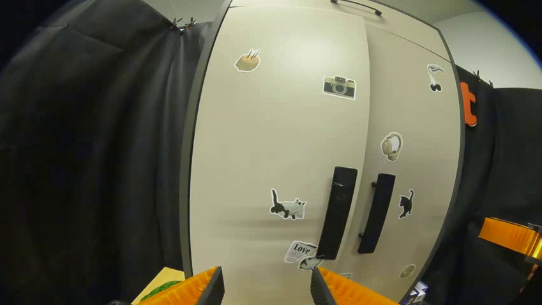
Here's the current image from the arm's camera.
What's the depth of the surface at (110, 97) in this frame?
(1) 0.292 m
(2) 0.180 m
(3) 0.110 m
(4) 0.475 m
(4)
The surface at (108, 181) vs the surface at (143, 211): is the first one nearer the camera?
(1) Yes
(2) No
(1)
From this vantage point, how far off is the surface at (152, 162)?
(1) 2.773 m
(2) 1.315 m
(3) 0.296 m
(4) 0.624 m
(4)
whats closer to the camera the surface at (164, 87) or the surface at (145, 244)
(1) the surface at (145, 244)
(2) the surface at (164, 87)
(1)
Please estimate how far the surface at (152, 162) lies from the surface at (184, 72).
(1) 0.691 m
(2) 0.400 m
(2)
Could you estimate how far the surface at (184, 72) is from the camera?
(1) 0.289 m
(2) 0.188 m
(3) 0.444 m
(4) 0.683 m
(4)
